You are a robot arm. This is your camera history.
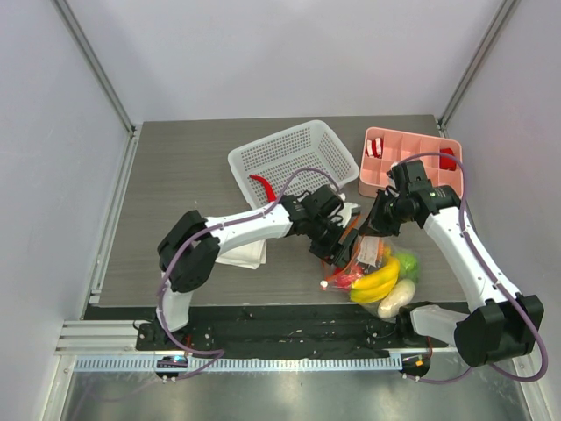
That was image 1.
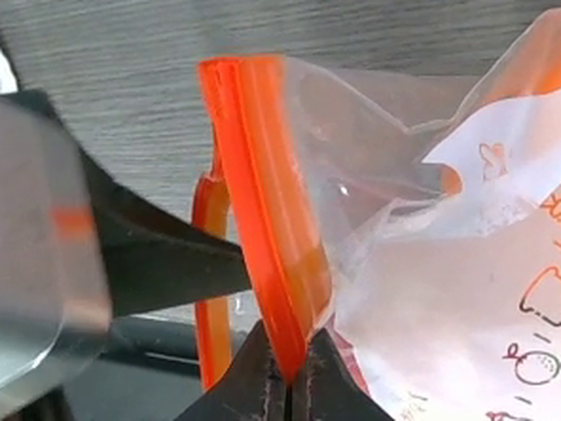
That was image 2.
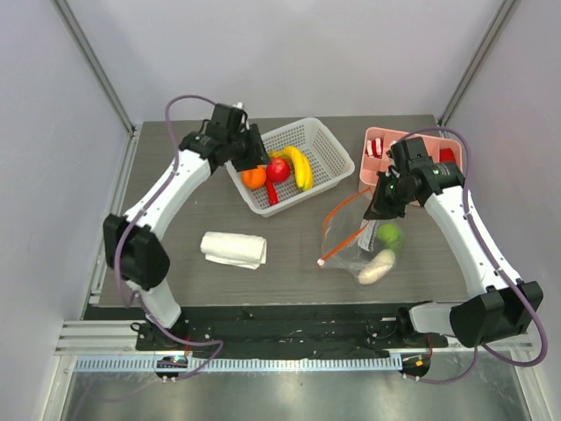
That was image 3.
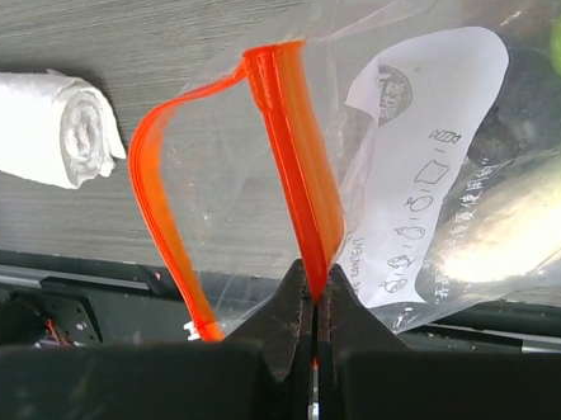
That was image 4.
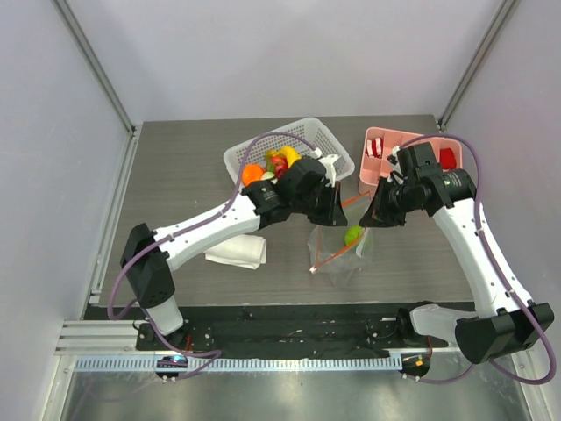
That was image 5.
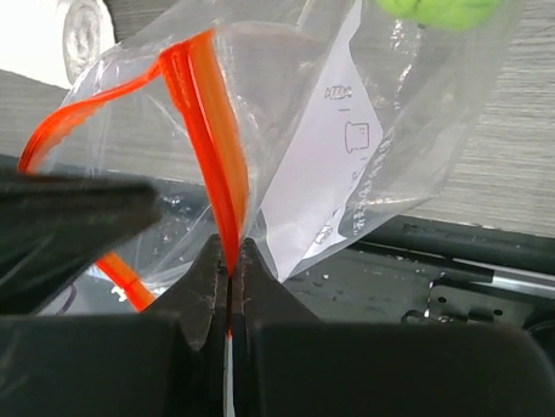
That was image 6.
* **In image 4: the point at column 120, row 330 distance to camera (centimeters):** 57.6
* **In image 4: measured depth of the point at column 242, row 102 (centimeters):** 35.9
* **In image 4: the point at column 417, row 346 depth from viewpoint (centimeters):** 40.2
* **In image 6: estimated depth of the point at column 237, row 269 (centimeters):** 11.0
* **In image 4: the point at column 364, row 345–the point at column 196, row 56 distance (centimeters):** 31.4
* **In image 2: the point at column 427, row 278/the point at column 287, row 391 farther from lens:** point at column 427, row 278
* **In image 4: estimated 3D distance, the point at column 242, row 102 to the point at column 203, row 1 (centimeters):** 7.0
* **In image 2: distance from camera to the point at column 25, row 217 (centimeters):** 10.2
